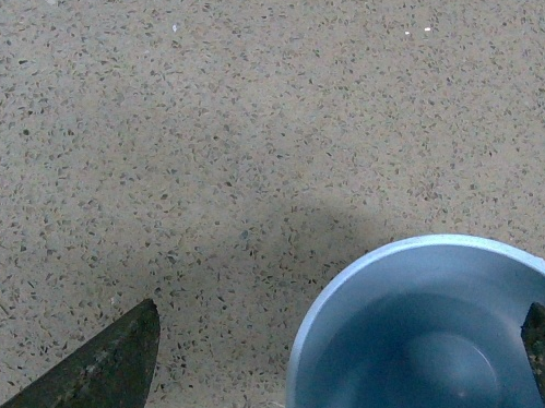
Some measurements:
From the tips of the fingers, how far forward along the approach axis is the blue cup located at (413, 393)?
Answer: 1.5 inches
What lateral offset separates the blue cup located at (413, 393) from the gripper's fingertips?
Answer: 1.4 inches to the right
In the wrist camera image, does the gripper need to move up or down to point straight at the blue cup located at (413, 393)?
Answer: Down
